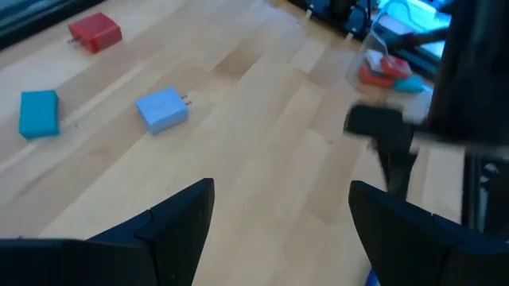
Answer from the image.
(1) To push the red block seen at (x=94, y=31) off the farther of the photo's left and right edges, which side of it do I poke, right or left?
a. right
b. left
Solution: b
(2) In a left-right mirrored copy of the photo, which side of the light blue rectangular block seen at (x=161, y=106) is the teal block seen at (x=40, y=102) on, left or right?
a. left
b. right
Solution: b
(3) A bar sliding in from the right side of the image would reach which one last, the teal block seen at (x=40, y=102) or the light blue rectangular block seen at (x=161, y=106)?
a. the light blue rectangular block
b. the teal block
Solution: b
